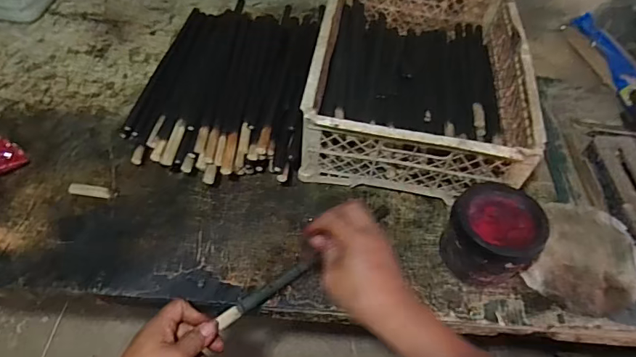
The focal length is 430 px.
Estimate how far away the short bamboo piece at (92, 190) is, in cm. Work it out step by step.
Opposite edges: (68, 187), (111, 193)
Real span ≈ 6.2 cm
Span in the image = √((111 − 68)² + (193 − 187)²) = 43 px
Distance from the camera = focal length × real span / span in the image = 430 × 6.2 / 43 = 62.0 cm
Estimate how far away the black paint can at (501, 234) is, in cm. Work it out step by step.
Opposite edges: (441, 233), (549, 233)
Real span ≈ 14.0 cm
Span in the image = 549 − 441 = 108 px
Distance from the camera = focal length × real span / span in the image = 430 × 14.0 / 108 = 55.7 cm
